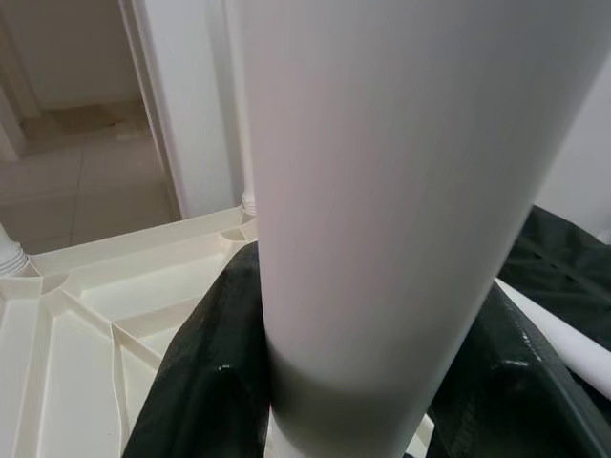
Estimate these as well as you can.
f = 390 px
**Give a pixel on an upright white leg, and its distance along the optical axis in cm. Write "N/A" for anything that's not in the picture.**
[401, 192], 5 centimeters

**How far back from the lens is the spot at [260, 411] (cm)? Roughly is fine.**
6 centimeters

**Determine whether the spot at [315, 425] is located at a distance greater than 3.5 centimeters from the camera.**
yes

